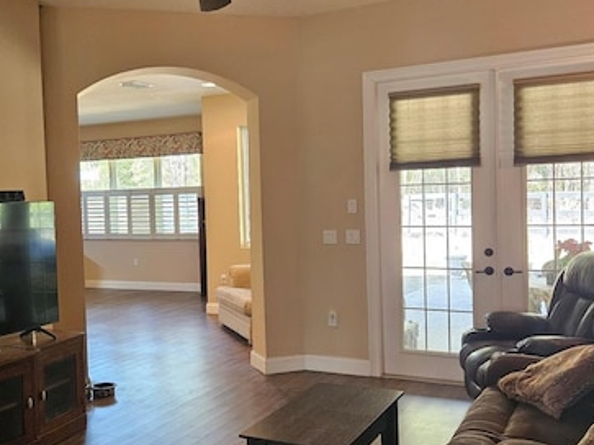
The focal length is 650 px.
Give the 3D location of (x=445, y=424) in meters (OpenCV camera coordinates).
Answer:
(0.89, 1.22, 4.05)

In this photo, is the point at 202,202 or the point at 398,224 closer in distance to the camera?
the point at 398,224

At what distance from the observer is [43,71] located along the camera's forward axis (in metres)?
4.39

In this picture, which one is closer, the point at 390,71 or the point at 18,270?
the point at 18,270

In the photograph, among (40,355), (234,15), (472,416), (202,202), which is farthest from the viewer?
(202,202)

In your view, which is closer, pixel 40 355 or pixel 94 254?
pixel 40 355

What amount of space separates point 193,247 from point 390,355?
506cm

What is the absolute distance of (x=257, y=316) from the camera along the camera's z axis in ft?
17.4

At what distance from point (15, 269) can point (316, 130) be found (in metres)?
2.57

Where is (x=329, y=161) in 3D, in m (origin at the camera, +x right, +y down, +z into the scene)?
(0.25, -0.48, 5.12)

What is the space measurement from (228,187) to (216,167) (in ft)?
0.94

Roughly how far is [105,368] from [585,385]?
12.1 ft

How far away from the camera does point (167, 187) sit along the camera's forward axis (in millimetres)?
9698

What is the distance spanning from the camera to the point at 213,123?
8.01 meters

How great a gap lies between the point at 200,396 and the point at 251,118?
220 cm

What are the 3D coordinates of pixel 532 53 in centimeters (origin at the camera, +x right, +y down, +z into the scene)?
(155, -112, 451)

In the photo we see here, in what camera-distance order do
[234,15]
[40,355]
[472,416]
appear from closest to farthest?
[472,416] < [40,355] < [234,15]

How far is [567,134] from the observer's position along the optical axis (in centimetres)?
448

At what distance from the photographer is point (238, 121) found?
7.93m

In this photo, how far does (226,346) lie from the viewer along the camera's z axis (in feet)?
20.0

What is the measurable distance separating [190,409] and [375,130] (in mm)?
2433

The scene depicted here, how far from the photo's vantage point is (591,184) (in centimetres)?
449

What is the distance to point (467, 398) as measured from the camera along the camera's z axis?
14.9 ft
